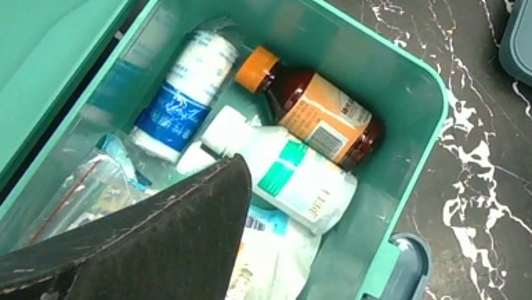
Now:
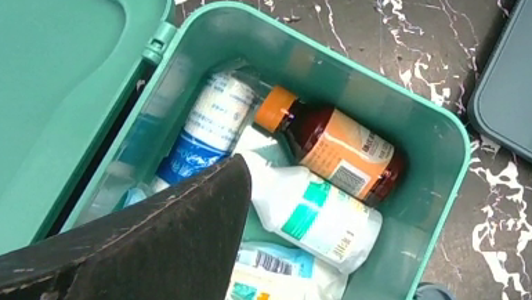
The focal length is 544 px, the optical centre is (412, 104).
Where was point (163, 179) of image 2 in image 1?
[143, 129]
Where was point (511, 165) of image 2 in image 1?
[483, 144]
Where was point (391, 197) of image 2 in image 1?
[366, 162]
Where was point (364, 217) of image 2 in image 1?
[339, 179]
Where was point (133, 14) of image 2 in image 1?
out of view
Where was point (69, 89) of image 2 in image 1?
[58, 20]
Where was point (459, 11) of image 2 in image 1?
out of view
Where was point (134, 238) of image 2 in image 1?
on the gripper
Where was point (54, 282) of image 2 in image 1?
on the gripper
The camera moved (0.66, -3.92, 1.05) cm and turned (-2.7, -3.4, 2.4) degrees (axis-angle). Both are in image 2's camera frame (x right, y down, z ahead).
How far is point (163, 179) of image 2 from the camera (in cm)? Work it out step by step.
Same point in image 1: (143, 129)
Lens distortion: small
With the camera's turn undone = (143, 129) rotated by (2.7, 3.4, -2.4) degrees = (183, 113)
Shift in y = 113 - 179 = -66 px
Pixels from centre = 113 - 104 = 9 px
Depth = (focal length * move down - pixels from centre * move ahead) / shift = (544 * (-3.92) - 9 * 1.05) / (-66) = (-2132.48 - 9.45) / (-66) = -2141.93 / (-66) = 32.5 cm
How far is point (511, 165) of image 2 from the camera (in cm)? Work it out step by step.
Same point in image 1: (483, 144)
Lens distortion: small
With the camera's turn undone = (483, 144) rotated by (2.7, 3.4, -2.4) degrees = (517, 115)
Shift in y = 115 - 165 = -50 px
Pixels from centre = 115 - 104 = 11 px
Depth = (focal length * move down - pixels from centre * move ahead) / shift = (544 * (-3.92) - 11 * 1.05) / (-50) = (-2132.48 - 11.55) / (-50) = -2144.03 / (-50) = 42.9 cm
